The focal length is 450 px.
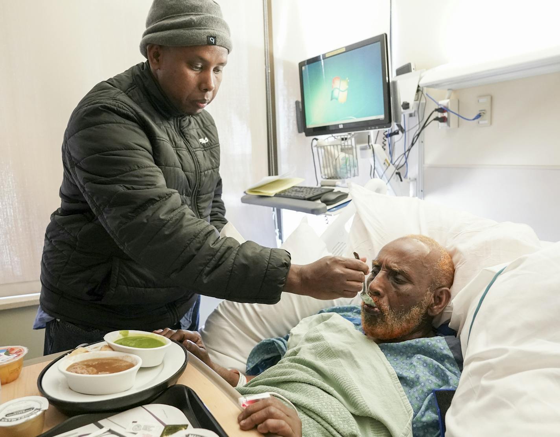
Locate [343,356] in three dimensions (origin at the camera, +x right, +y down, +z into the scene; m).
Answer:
(0.18, 0.38, 1.26)

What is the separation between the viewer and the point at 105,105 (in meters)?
1.15

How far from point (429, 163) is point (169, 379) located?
201cm

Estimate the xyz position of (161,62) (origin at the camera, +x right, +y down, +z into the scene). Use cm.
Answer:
(-34, -45, 129)

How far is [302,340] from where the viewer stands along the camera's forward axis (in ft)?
4.61

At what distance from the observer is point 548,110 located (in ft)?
6.28

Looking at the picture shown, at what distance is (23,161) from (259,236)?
142 cm

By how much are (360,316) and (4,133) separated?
1771 millimetres

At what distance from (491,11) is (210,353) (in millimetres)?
1946

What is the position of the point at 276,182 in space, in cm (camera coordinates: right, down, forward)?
(-2, -20, 251)

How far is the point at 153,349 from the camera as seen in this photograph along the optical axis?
886 millimetres

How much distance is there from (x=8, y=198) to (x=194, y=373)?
5.35ft

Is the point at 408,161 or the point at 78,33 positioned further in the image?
the point at 408,161

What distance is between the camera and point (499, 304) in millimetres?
1027

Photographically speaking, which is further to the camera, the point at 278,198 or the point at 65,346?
the point at 278,198

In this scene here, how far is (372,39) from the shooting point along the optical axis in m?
2.20

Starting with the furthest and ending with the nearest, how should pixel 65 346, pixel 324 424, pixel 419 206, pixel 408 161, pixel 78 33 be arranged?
pixel 408 161
pixel 78 33
pixel 419 206
pixel 65 346
pixel 324 424

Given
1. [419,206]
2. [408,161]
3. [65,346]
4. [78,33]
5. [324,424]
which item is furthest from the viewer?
[408,161]

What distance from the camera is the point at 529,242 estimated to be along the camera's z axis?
55.5 inches

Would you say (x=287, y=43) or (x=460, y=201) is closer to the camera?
(x=460, y=201)

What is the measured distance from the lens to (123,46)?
2.30 meters

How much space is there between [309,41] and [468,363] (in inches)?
96.4

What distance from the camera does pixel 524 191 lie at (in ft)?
6.73
